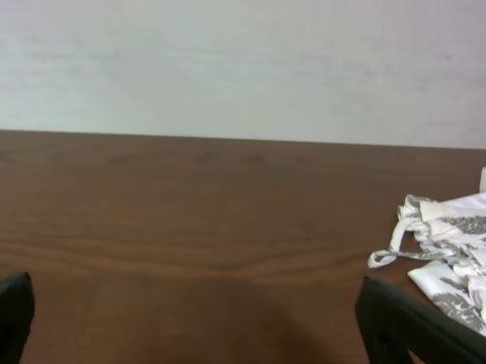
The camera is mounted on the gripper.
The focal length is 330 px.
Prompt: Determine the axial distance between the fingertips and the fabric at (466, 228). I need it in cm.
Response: 24.0 cm

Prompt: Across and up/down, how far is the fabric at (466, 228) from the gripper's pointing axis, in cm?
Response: 30.3 cm to the right, 12.9 cm down

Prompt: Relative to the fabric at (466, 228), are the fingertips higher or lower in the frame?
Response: lower

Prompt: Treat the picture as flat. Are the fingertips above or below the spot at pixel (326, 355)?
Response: above

